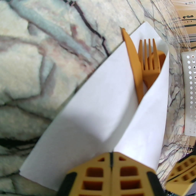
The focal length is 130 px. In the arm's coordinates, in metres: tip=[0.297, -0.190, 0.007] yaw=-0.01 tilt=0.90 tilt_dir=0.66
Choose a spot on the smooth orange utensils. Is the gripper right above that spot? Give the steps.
Smooth orange utensils: at (145, 65)
Where the gripper would land: (103, 152)
Offset right in the picture: about 0.048 m
Offset up in the picture: about 0.076 m
Picture right, in the arm's axes = (cos(yaw), sin(yaw)) = (cos(-0.01), sin(-0.01)) = (1.000, -0.010)
Picture up, in the arm's axes = (-sin(yaw), cos(yaw)) = (0.010, 1.000)
Move = offset right * picture right + offset up * picture up = 0.048 * (1.000, -0.010) + 0.076 * (0.010, 1.000) = (0.049, 0.076) m
New position = tip + move = (0.297, -0.190) + (0.049, 0.076) = (0.346, -0.114) m
Distance to move = sqrt(0.049^2 + 0.076^2) = 0.090 m
Lined up (within 0.02 m)? 0.090 >= 0.02, so no
